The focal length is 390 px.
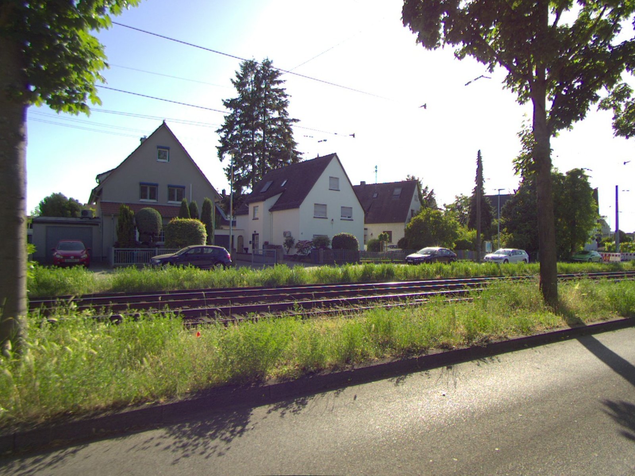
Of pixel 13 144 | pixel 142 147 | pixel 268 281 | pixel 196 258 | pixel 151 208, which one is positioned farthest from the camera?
pixel 142 147

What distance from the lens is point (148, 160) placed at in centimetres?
2772

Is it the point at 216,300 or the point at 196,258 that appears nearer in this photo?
the point at 216,300

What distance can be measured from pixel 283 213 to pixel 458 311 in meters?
29.8

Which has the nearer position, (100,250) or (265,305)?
(265,305)

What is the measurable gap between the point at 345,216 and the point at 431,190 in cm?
2899

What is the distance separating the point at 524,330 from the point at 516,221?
1725 inches

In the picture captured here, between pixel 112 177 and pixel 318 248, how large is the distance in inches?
599

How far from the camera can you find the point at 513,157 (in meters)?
9.53

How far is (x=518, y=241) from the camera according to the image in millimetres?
43574

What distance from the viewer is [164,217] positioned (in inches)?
1060

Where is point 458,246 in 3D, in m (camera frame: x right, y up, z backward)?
(14.84, -0.84, -41.84)

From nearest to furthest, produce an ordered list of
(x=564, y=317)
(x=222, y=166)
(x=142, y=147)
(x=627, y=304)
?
(x=564, y=317), (x=627, y=304), (x=142, y=147), (x=222, y=166)

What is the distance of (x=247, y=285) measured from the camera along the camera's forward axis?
43.2ft

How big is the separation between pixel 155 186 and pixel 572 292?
26253 millimetres

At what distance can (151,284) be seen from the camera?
11.8m

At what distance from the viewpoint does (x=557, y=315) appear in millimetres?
7460

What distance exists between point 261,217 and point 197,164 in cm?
952

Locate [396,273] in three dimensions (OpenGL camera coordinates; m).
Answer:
(3.50, -1.53, -17.54)

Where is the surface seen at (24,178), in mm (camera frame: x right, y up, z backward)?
(-3006, 583, -3885)

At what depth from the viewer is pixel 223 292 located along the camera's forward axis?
1195 cm

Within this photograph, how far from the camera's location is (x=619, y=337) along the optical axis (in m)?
6.74

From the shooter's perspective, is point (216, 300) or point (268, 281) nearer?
point (216, 300)
